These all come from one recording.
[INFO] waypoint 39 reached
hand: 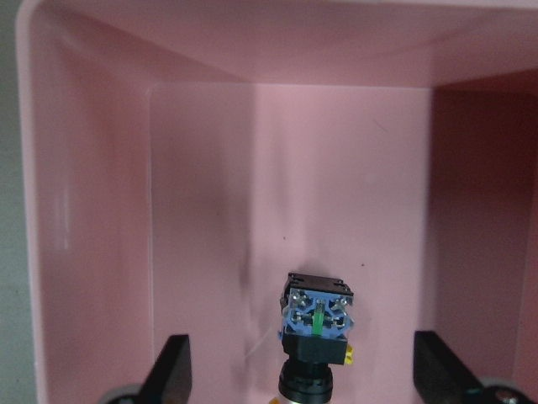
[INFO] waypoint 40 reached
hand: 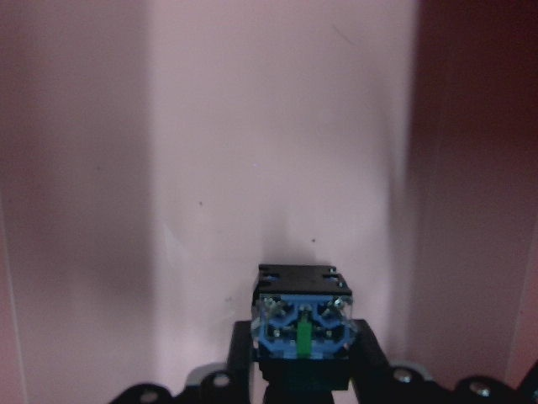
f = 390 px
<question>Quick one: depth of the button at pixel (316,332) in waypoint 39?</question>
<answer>~197 millimeters</answer>
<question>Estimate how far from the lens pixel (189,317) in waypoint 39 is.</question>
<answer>~222 millimeters</answer>
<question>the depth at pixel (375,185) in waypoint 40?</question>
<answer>~156 millimeters</answer>
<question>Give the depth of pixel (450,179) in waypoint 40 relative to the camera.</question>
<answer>~158 millimeters</answer>
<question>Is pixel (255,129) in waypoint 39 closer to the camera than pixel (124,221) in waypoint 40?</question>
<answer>No</answer>
